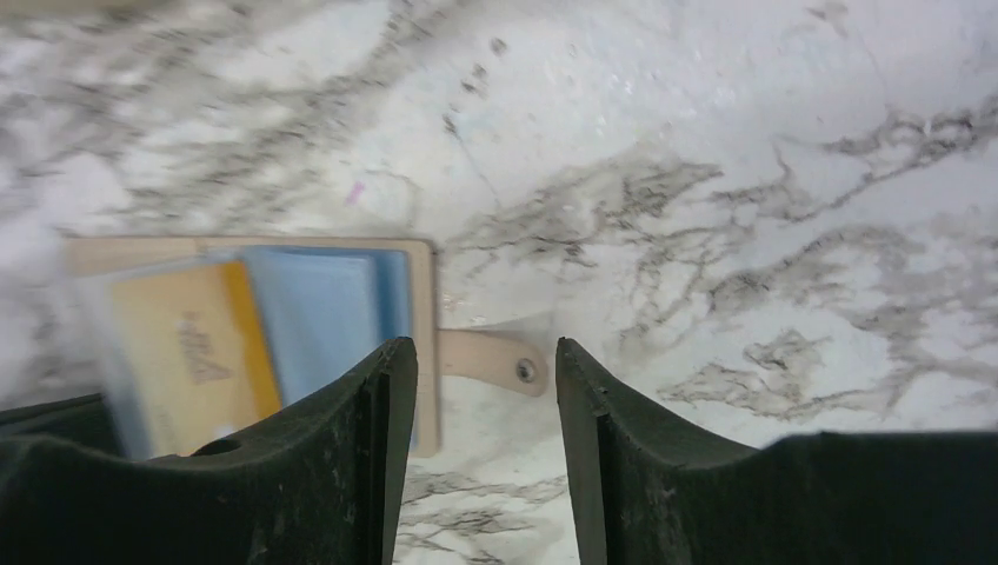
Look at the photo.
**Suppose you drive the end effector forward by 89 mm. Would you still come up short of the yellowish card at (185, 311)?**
no

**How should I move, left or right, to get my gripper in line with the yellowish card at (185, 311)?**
left

